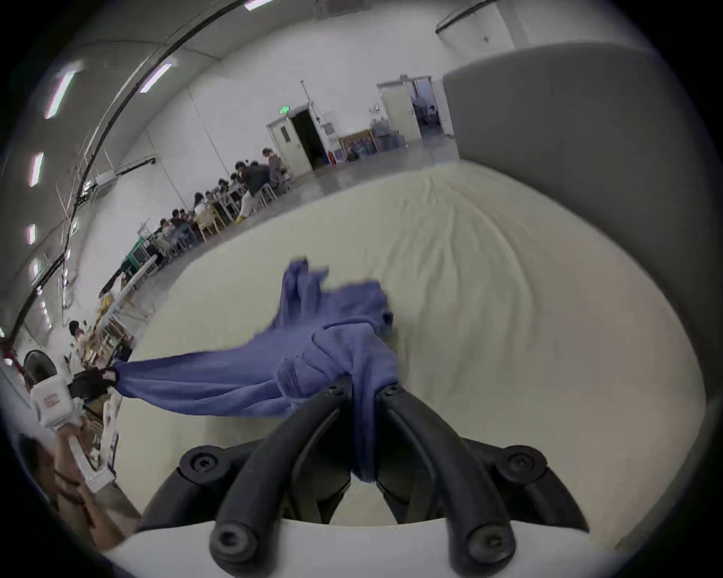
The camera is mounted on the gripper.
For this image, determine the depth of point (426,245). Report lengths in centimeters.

About 48.0 centimeters.

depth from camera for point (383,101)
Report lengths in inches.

About 188.3 inches.

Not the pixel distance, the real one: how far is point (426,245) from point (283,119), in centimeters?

About 722.4 centimeters.

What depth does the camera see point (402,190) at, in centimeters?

About 80.6 centimeters.

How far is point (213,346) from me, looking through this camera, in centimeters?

About 46.3 centimeters.

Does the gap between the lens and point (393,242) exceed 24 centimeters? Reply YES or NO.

YES.

